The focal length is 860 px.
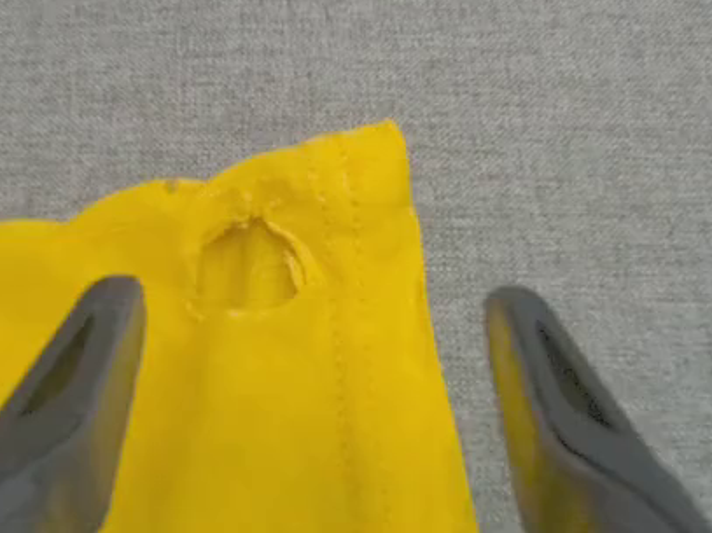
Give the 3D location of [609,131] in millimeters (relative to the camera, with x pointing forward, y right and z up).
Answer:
(165, 48, 25)

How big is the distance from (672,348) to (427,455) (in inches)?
1.85

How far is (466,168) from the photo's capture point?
15.8 centimetres

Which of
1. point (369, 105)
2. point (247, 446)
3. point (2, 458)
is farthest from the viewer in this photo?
point (369, 105)

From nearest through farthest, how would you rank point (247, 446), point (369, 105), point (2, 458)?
1. point (2, 458)
2. point (247, 446)
3. point (369, 105)

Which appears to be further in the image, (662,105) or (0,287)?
(662,105)

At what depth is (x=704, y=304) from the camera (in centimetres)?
15.4

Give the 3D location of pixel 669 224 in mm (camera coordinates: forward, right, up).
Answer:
(160, 56, 8)

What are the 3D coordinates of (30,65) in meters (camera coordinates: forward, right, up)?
(0.159, -0.062, 0.038)

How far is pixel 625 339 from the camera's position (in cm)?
14.9

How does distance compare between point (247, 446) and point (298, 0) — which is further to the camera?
point (298, 0)

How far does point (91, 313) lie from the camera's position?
0.097 m

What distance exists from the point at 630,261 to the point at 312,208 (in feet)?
0.185

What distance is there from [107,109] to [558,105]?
3.34 inches

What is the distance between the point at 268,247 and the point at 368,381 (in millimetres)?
28

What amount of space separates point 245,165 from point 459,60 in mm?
48

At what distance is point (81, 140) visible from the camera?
153 mm

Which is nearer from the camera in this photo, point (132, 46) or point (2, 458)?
point (2, 458)

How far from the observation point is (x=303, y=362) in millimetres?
139

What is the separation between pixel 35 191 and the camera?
148 mm

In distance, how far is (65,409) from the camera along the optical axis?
84 mm

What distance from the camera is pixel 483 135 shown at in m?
0.161

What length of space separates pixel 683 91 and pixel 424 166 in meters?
0.056
